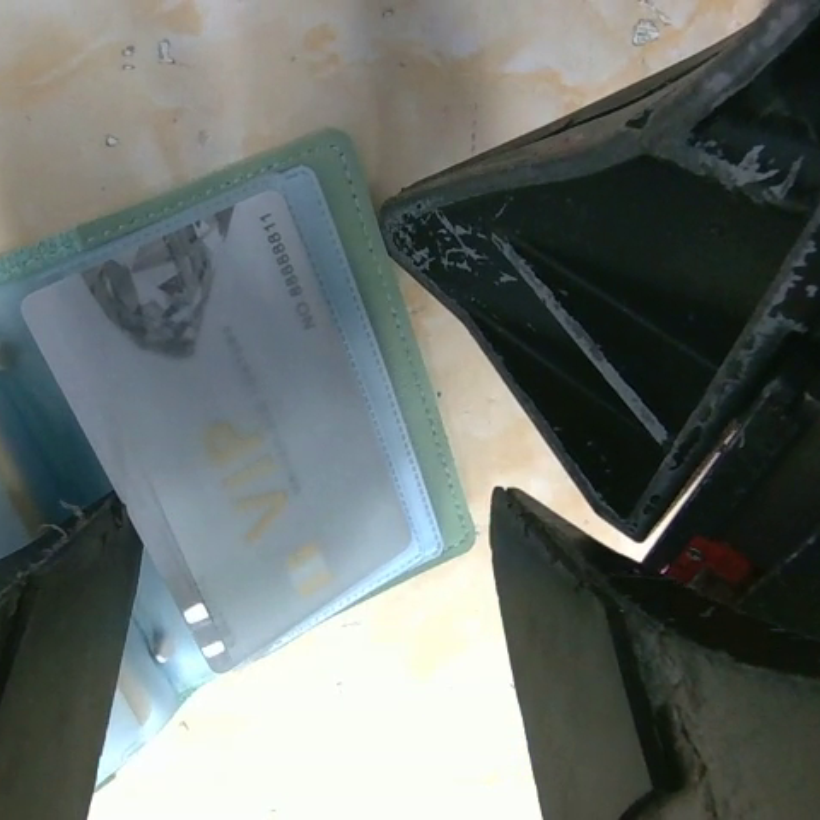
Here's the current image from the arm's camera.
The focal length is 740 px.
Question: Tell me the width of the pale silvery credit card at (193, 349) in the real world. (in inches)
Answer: 2.2 in or so.

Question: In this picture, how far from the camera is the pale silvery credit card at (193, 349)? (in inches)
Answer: I'd estimate 5.6 in.

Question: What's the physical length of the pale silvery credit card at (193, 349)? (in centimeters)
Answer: Estimated 9.0 cm.

